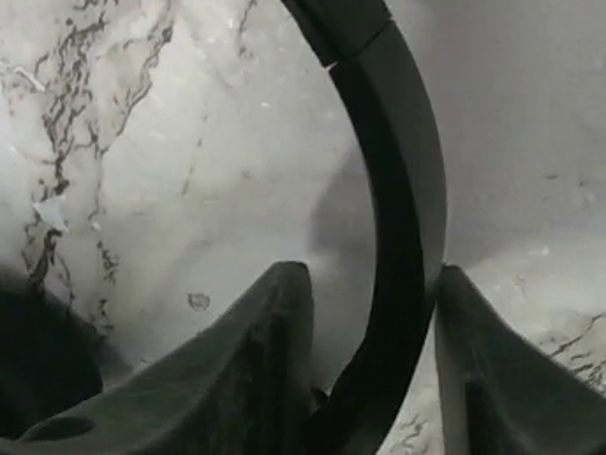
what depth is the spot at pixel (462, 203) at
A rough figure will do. 0.14 m
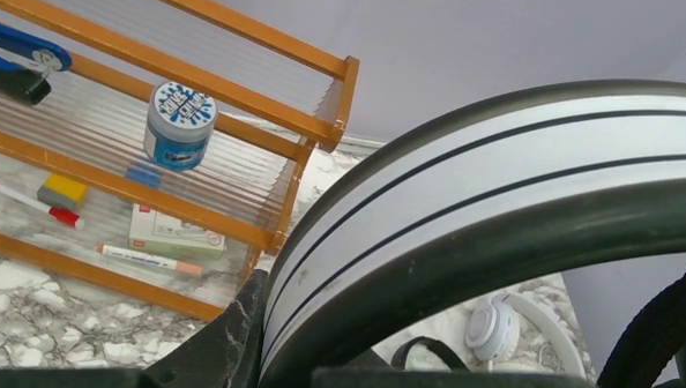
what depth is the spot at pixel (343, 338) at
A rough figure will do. 0.07 m
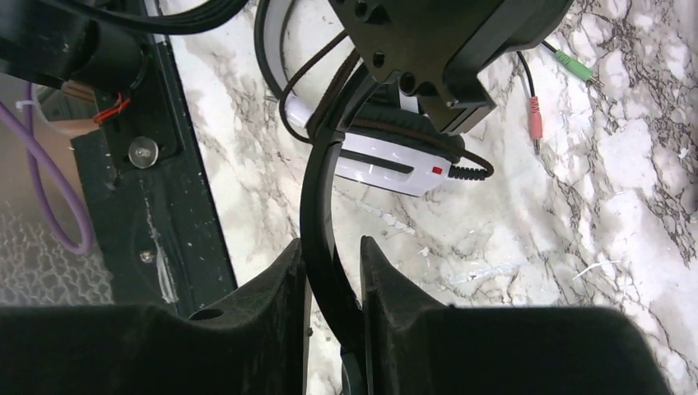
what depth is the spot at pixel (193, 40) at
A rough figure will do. 0.34 m
